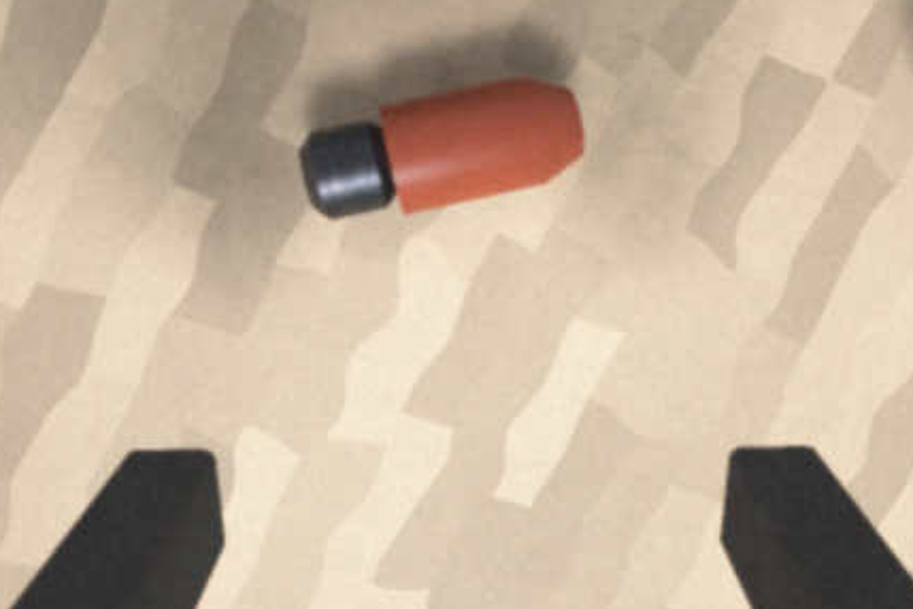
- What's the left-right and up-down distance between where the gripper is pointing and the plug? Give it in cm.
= left: 0.4; up: 3.5
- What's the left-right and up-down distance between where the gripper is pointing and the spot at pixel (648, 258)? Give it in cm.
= right: 3.3; up: 1.0
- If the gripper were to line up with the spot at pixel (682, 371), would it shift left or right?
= right
